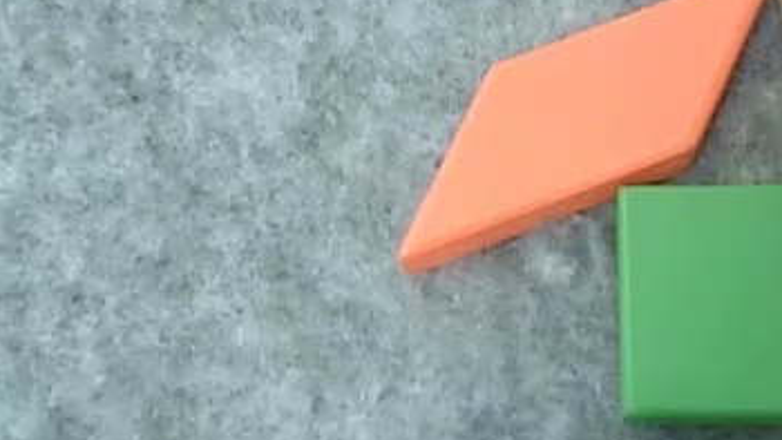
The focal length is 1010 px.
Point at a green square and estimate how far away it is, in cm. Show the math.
Pixel: (740, 275)
Opposite edges: (743, 187), (746, 422)
Size in the image = sqrt((746 - 743)^2 + (422 - 187)^2) = 235 px
Actual size ≈ 3.4 cm
Depth = focal length * actual size / size in the image = 1010 * 3.4 / 235 = 14.6 cm
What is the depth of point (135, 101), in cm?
16.3
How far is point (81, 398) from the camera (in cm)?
15.3
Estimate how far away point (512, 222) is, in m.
0.154
